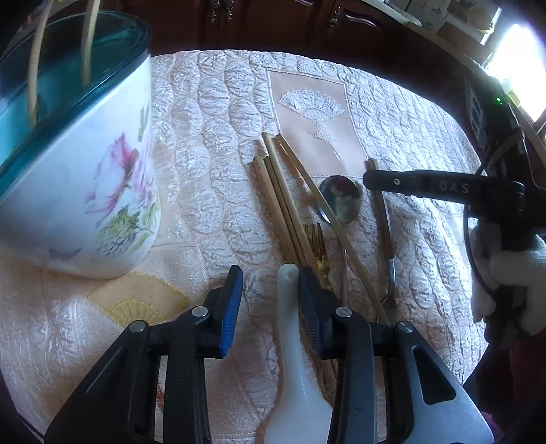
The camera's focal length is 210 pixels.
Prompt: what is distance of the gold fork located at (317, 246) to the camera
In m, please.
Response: Roughly 0.146 m.

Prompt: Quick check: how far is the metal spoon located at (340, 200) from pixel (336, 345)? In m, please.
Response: Roughly 0.114 m.

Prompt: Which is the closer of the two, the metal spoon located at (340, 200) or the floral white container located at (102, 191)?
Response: The floral white container.

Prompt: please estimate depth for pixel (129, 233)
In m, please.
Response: Roughly 0.088 m.

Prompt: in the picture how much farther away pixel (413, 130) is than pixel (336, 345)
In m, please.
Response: Roughly 0.189 m.

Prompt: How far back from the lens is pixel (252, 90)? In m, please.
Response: Roughly 0.184 m.

